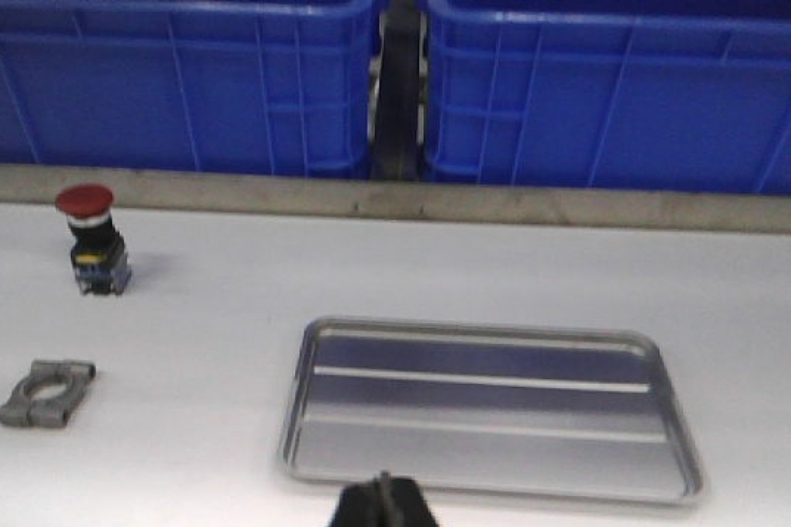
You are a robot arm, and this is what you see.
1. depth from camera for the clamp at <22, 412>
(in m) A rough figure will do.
about 0.42m
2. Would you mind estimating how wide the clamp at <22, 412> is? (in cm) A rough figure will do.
about 5cm
